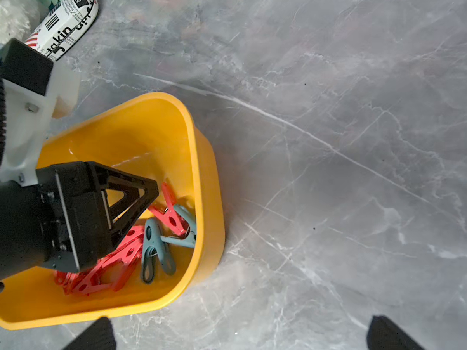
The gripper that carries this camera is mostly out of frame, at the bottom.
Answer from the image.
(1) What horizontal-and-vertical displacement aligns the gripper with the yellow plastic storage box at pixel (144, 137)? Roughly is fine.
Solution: 9 centimeters left; 1 centimeter up
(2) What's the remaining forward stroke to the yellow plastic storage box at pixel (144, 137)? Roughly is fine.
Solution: ~20 centimeters
